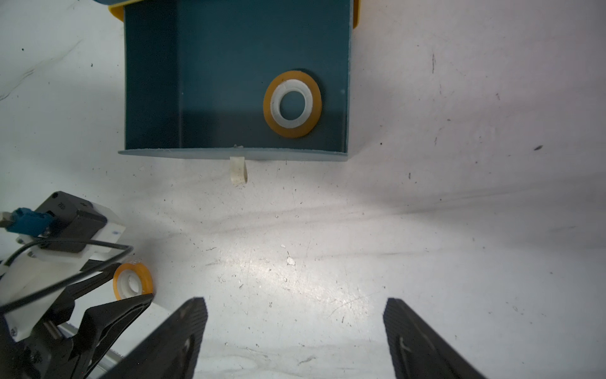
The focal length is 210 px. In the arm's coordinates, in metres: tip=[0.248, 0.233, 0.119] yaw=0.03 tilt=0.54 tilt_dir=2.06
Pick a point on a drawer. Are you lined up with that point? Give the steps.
Drawer: pixel (229, 66)
Spot straight below the gripper: (326, 250)
Offset right in the image ≈ -0.098 m
Offset up in the image ≈ 0.170 m
Image right, in the arm's axes = (cos(yaw), sin(yaw)) = (cos(0.03), sin(0.03)) = (1.000, 0.030)
Image up, in the arm's axes = (-sin(yaw), cos(yaw)) = (-0.030, 1.000)
Move = offset right × image right + offset up × image up = -0.098 × (1.000, 0.030) + 0.170 × (-0.030, 1.000) = (-0.103, 0.167) m
Goal = tip + move = (0.248, 0.233) + (-0.103, 0.167) = (0.145, 0.400) m
Length of the move = √((-0.103)² + 0.167²) = 0.196 m
Lined up (within 0.02 m)? 0.196 ≥ 0.02, so no
